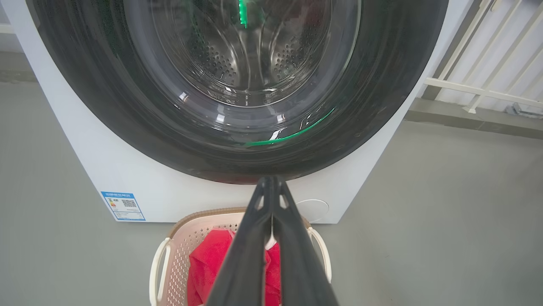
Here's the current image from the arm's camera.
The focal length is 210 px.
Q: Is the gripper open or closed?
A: It looks closed
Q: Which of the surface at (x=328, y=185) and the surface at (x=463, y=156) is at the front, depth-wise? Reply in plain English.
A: Comparing how far the surface at (x=328, y=185) and the surface at (x=463, y=156) are from the camera, the nearer is the surface at (x=328, y=185).
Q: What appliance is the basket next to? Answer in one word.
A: Washer
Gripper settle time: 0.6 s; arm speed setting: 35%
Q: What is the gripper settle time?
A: The gripper settle time is 0.6 s.
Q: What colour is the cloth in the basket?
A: Red
